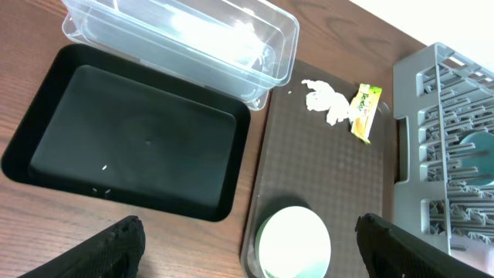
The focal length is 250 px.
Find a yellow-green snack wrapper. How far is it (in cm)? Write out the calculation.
Location: (366, 100)
Opposite edges: (349, 109), (374, 115)
Size in pixels = sqrt((374 - 349)^2 + (115 - 109)^2) = 26 px
Actual size ≈ 5.2 cm
Distance = focal length * actual size / size in pixels = 250 * 5.2 / 26 = 50.0 cm
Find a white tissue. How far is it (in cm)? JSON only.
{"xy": [325, 100], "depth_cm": 49.6}
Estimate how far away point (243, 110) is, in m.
0.404
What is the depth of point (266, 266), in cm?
37.2
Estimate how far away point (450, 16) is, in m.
0.606
